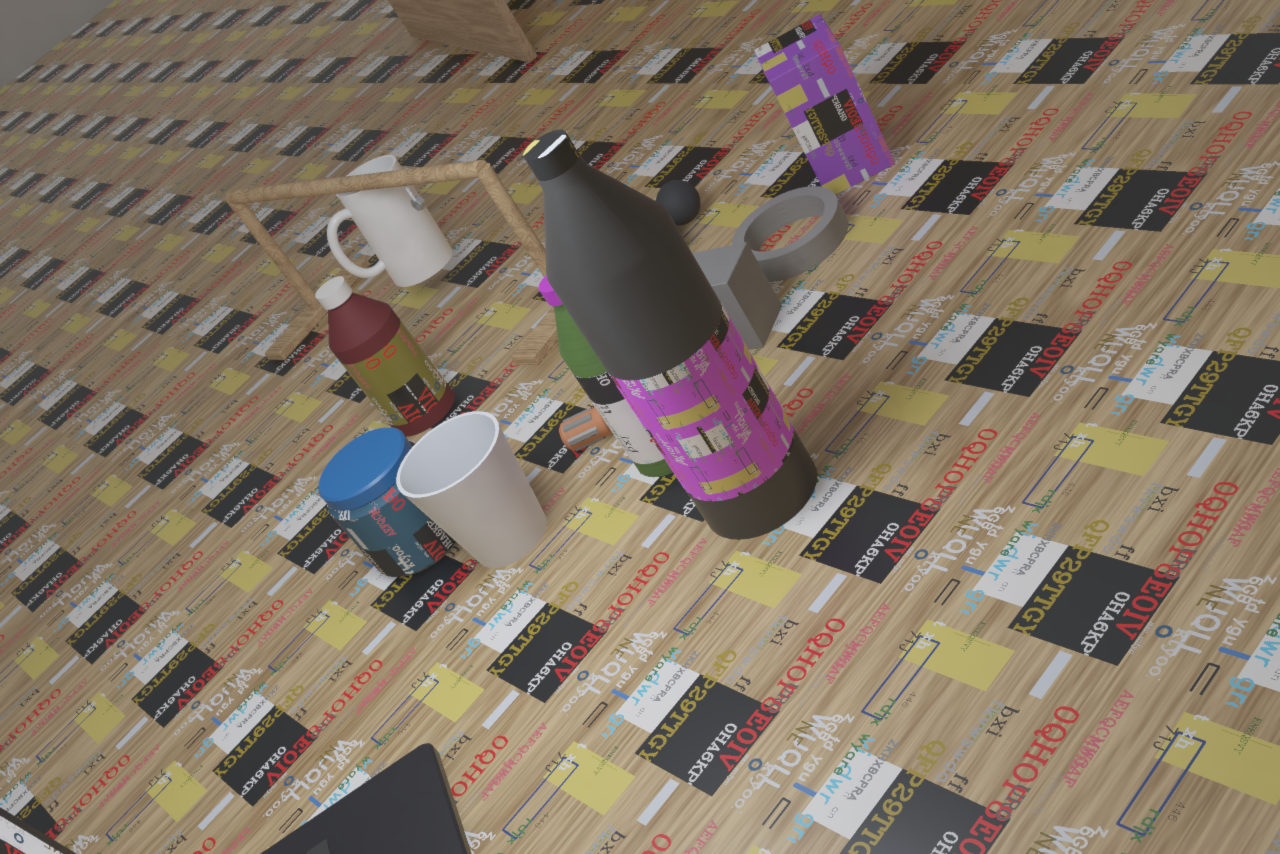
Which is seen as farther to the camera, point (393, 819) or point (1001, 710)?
point (393, 819)

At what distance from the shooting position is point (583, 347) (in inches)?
42.39

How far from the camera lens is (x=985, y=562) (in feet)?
3.013

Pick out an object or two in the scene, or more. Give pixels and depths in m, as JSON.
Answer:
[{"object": "box", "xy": [824, 105], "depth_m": 1.280}, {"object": "ball", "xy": [680, 201], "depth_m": 1.395}]

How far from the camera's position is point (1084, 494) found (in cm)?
92.0

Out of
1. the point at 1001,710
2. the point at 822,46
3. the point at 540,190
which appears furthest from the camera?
the point at 540,190

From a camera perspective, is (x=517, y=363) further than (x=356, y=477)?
Yes

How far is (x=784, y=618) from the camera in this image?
0.967m

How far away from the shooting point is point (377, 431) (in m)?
1.213

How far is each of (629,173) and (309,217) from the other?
554mm

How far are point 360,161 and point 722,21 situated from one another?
0.545 m

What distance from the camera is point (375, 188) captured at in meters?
1.427

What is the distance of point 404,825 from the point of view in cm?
98.0

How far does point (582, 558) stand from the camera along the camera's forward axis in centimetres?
111.9

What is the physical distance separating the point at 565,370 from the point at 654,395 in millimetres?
375

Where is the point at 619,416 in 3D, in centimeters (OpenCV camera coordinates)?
(-1.5, -0.8, 111.2)

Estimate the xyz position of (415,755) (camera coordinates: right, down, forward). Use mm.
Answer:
(-154, 225, 1026)

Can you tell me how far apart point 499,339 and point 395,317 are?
12.7 cm
